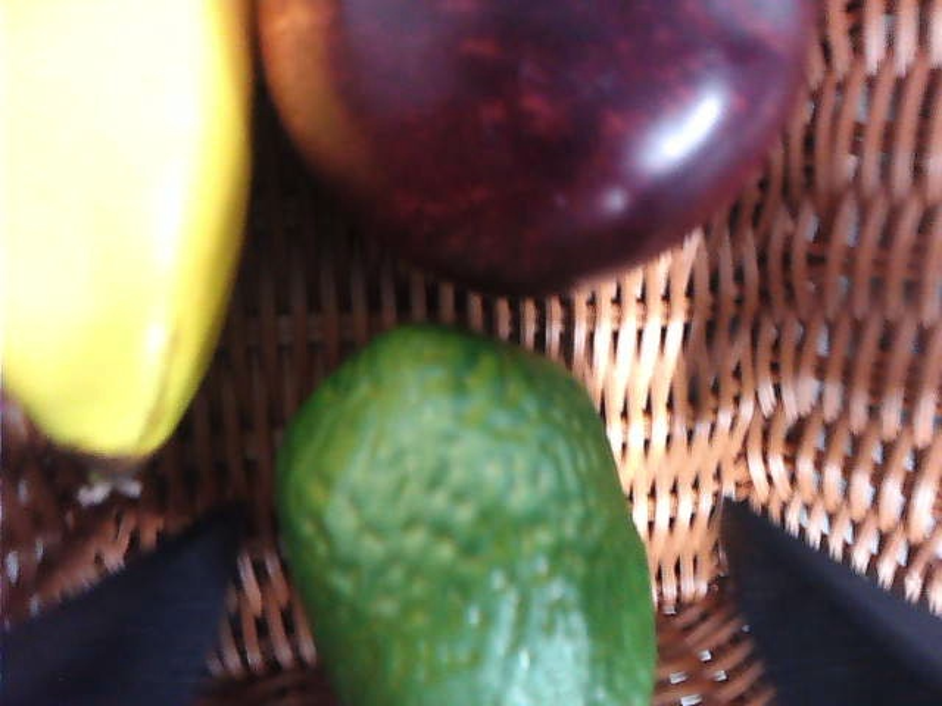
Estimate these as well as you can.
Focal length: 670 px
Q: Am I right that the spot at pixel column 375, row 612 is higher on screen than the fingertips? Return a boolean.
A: false
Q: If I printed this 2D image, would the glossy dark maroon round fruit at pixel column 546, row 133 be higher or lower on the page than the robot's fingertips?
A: higher
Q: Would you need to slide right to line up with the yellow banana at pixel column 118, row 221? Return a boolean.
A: false
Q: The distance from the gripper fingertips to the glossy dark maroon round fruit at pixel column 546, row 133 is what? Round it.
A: 7 centimetres
